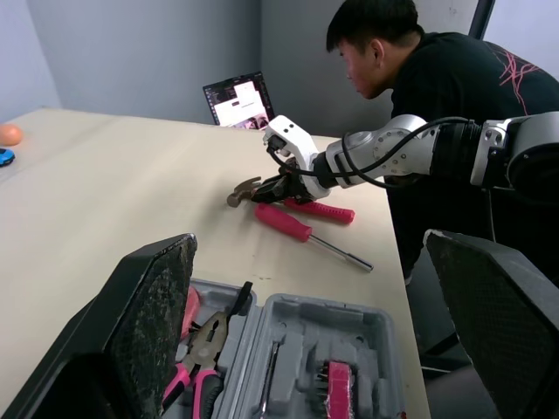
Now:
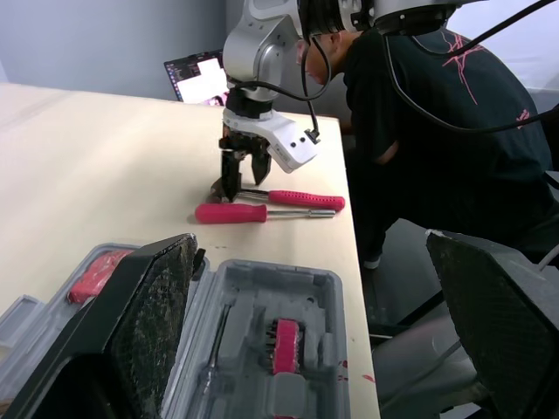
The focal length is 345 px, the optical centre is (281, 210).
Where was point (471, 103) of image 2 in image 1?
hidden
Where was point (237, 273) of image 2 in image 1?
[283, 308]
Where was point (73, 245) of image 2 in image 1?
hidden
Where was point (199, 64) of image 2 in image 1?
[235, 87]
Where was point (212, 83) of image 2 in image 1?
[248, 105]
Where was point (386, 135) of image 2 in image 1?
hidden
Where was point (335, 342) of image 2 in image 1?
[391, 390]
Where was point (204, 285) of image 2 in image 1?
[252, 320]
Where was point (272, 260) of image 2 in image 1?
[317, 294]
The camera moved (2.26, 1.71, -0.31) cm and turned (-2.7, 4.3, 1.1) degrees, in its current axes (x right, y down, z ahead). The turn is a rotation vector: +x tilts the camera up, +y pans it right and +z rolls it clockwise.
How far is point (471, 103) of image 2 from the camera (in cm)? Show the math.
Same point in image 1: hidden, so can't triangulate
Depth ≈ 75.3 cm
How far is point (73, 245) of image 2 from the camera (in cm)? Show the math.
Same point in image 1: hidden, so can't triangulate
Depth ≈ 36.1 cm
